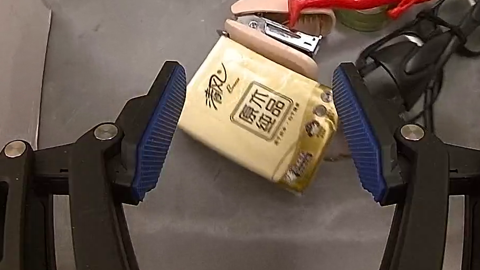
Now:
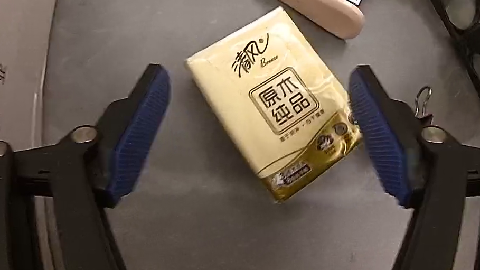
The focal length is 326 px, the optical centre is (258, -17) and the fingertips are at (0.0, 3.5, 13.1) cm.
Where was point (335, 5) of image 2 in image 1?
[284, 55]
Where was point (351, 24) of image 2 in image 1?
[303, 71]
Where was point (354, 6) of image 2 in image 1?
[305, 54]
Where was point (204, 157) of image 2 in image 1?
[175, 199]
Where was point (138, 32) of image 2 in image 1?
[114, 87]
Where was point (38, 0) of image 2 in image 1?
[26, 66]
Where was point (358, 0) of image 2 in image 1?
[313, 47]
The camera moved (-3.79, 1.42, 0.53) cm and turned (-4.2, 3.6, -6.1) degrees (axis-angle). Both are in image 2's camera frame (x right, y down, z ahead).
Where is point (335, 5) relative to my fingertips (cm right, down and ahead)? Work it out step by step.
In image 1: (284, 55)
Lens distortion: small
Without the rotation = (284, 55) rotated by (4.2, -3.6, 6.1) degrees = (257, 31)
Disparity in x = 257 - 335 = -78 px
Pixels from centre = 257 - 258 = -1 px
Depth = (focal length × move right - pixels from centre × move ahead) / disparity = (326 × (-3.79) - (-1) × 0.53) / (-78) = (-1235.54 - (-0.53)) / (-78) = -1235.01 / (-78) = 15.8 cm
Right of the camera = (x - centre x) × depth / focal length = (335 - 258) × 15.8 / 326 = 3.7 cm
Down from the camera = (y - centre y) × depth / focal length = (5 - (-17)) × 15.8 / 326 = 1.1 cm
Offset = (right, down, depth) - fingertips = (3.7, 1.1, 15.8) - (0.0, 3.5, 13.1) = (3.7, -2.4, 2.7) cm
Between the fingers? no
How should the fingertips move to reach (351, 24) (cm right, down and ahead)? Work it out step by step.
In image 1: (303, 71)
Lens distortion: small
Without the rotation = (303, 71) rotated by (4.2, -3.6, 6.1) degrees = (274, 49)
Disparity in x = 274 - 351 = -77 px
Pixels from centre = 274 - 258 = 16 px
Depth = (focal length × move right - pixels from centre × move ahead) / disparity = (326 × (-3.79) - 16 × 0.53) / (-77) = (-1235.54 - 8.48) / (-77) = -1244.02 / (-77) = 16.2 cm
Right of the camera ≈ 4.8 cm
Down from the camera ≈ 2.1 cm
Offset = (right, down, depth) - fingertips = (4.8, 2.1, 16.2) - (0.0, 3.5, 13.1) = (4.8, -1.4, 3.1) cm
Between the fingers? no
